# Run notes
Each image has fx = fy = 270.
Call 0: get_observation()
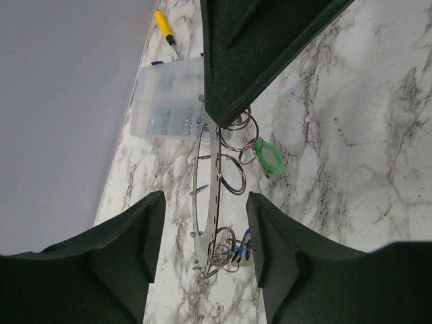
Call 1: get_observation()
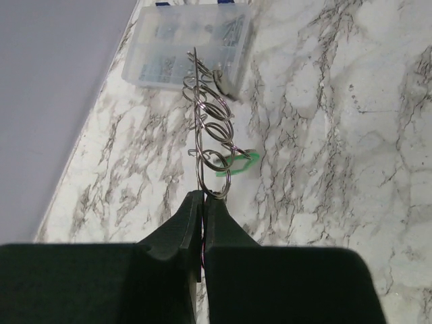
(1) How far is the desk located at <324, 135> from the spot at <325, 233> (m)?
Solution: 0.128 metres
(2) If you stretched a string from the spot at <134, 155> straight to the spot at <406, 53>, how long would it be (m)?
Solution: 0.427 metres
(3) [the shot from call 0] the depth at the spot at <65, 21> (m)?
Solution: 0.456 metres
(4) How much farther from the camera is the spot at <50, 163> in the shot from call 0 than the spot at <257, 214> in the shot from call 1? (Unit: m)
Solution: 0.128 metres
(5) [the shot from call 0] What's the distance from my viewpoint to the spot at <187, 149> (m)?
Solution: 0.475 metres
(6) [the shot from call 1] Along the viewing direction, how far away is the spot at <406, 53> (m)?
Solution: 0.330 metres
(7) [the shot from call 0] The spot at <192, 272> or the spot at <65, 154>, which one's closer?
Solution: The spot at <192, 272>
